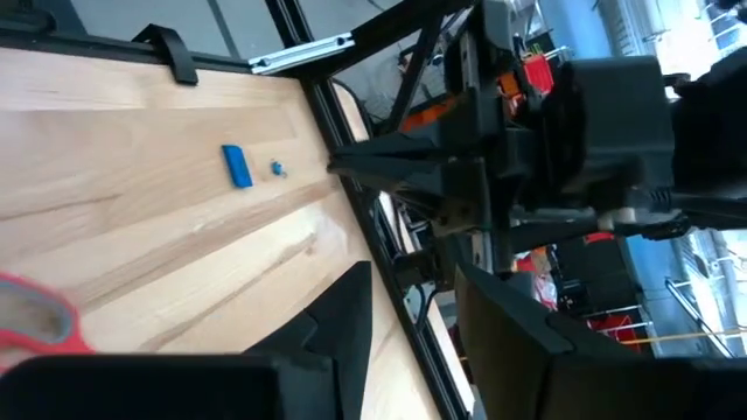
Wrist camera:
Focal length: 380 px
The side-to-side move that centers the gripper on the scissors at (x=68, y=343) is 20cm left.
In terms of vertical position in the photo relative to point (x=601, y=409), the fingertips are further up.
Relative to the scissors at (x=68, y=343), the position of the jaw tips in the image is higher.
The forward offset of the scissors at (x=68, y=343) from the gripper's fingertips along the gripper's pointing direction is 9cm.
